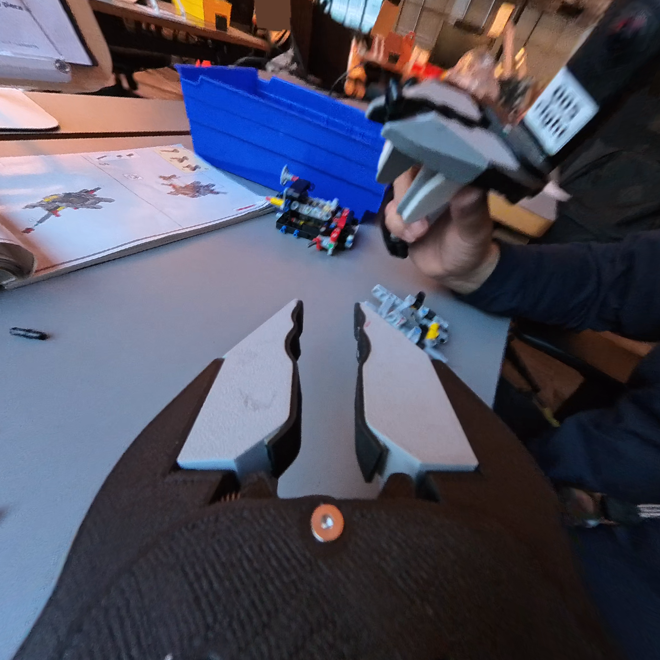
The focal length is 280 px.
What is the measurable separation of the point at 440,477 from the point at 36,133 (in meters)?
0.557

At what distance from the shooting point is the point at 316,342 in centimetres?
23.5

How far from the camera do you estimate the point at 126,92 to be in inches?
75.22

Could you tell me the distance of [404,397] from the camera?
80 mm

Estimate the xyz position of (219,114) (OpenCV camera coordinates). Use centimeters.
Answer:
(-14.5, -28.0, 36.1)

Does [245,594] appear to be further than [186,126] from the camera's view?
No

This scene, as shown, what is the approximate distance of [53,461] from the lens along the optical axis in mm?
136

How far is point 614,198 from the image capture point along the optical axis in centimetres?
79.1

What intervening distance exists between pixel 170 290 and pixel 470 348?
28.8 cm

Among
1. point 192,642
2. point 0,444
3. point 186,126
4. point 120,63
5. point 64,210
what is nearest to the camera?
point 192,642

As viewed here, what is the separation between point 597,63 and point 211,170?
0.404 m

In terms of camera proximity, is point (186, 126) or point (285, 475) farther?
point (186, 126)

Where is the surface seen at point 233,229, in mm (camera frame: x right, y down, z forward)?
(-111, -115, 317)

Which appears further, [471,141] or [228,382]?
[471,141]

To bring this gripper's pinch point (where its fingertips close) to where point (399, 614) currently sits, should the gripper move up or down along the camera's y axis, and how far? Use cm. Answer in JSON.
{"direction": "down", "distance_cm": 5.6}

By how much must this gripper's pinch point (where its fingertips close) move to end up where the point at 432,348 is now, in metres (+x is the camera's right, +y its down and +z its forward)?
(0.091, 0.032, 0.093)

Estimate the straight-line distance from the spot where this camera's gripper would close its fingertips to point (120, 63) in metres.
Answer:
2.304

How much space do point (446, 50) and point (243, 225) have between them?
6.607 metres

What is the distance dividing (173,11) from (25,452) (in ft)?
7.391

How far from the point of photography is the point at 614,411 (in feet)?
0.836

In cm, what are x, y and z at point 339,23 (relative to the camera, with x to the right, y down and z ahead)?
(7.2, -242.4, 219.3)

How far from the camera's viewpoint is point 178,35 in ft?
4.742

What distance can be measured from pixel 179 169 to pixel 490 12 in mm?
7153

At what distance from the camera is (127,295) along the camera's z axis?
0.215 m

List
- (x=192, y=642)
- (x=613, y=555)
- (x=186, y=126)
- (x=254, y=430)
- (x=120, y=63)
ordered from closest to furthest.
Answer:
(x=192, y=642) → (x=254, y=430) → (x=613, y=555) → (x=186, y=126) → (x=120, y=63)

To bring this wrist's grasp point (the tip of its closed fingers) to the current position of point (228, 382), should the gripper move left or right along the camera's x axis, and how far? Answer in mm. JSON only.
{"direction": "left", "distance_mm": 31}

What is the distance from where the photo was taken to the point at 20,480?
0.128 meters
